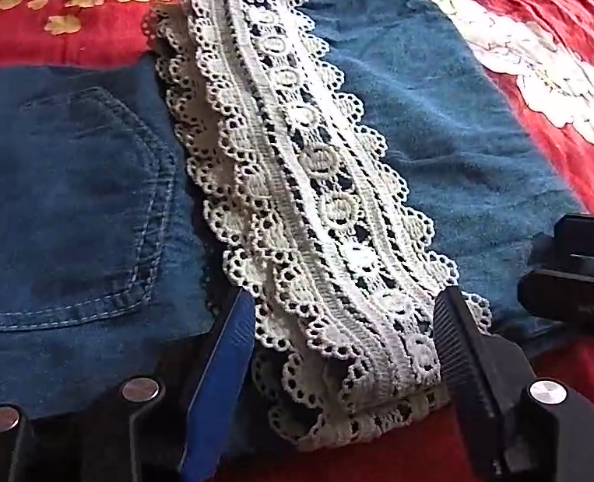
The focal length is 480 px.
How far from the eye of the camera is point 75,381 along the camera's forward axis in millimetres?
115

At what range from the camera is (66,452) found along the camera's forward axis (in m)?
0.072

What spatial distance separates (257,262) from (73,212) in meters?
0.061

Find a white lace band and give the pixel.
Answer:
[311,170]

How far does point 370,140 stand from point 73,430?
5.90 inches

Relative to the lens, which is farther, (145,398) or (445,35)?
(445,35)

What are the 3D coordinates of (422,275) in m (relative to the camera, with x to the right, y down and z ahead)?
(0.043, 0.013, 0.163)

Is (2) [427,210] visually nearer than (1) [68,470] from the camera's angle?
No

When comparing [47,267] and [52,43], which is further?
[52,43]

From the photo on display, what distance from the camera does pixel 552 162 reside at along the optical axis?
239 mm

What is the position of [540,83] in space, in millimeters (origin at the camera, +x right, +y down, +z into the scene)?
(166, -105, 285)

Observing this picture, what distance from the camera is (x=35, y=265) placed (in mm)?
128

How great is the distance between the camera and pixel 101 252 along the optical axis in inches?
5.44

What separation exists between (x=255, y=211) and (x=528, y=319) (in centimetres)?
10.8

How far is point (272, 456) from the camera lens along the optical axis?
0.136 metres

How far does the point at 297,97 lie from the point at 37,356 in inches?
5.10

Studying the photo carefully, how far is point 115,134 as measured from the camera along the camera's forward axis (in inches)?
6.32

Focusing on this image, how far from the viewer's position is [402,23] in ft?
0.794
